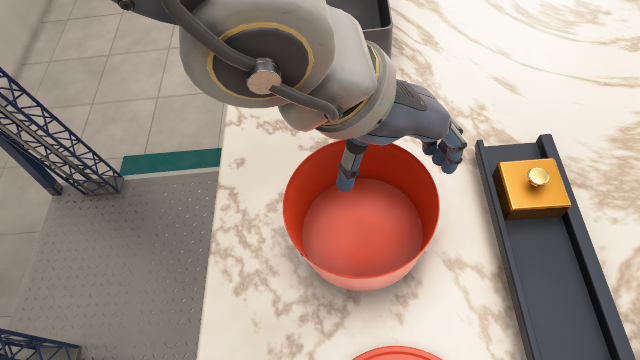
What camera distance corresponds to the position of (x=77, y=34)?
80.26 inches

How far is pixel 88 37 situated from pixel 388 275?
7.249ft

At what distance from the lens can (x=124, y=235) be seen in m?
1.23

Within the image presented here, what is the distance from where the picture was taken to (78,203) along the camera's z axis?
130.7 centimetres

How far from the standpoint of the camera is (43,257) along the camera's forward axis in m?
1.23

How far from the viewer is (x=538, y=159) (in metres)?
0.41

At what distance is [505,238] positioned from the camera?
1.268 ft

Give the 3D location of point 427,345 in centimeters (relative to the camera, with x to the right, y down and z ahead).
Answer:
(9.9, 15.3, 37.4)

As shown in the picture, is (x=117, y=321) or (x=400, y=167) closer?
(x=400, y=167)

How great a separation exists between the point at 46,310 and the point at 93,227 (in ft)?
0.84

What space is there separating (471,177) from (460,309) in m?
0.15

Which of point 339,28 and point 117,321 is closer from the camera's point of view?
point 339,28

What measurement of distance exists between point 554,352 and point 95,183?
1.26 m

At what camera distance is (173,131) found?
1651 mm

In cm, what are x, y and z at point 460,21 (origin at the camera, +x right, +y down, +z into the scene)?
(19.9, -22.5, 57.6)

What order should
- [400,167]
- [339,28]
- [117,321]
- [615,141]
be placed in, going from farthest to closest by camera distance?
1. [117,321]
2. [615,141]
3. [400,167]
4. [339,28]

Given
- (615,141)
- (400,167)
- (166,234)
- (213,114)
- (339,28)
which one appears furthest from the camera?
(213,114)

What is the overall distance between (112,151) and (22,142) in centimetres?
59.4

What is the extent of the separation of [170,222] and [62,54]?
1.32 metres

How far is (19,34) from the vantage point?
197.7 cm

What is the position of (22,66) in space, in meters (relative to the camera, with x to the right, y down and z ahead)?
(-1.441, -0.550, 1.965)

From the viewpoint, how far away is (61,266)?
1.20 m

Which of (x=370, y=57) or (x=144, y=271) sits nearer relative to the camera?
(x=370, y=57)
